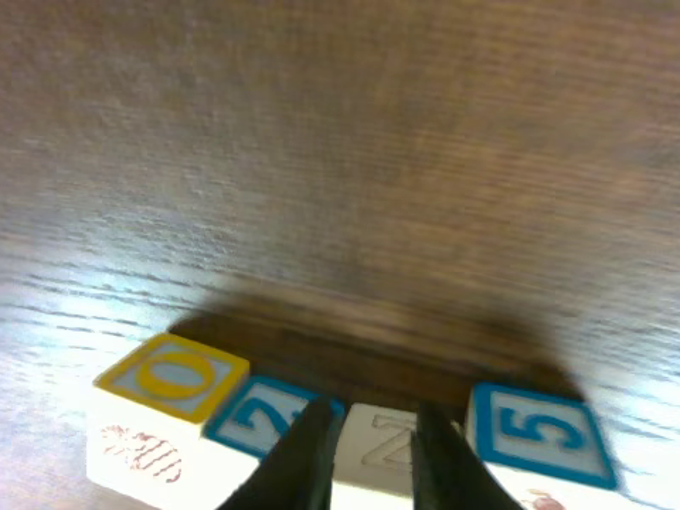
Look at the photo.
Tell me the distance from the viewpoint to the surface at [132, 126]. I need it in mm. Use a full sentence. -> The surface at [132, 126] lies at roughly 124 millimeters from the camera.
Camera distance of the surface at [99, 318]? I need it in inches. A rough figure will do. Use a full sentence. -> In camera coordinates, the surface at [99, 318] has a depth of 6 inches.
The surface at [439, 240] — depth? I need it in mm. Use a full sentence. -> From where the picture was taken, the surface at [439, 240] is about 111 millimeters away.
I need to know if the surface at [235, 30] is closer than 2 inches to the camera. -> No
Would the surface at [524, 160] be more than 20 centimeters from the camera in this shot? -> No
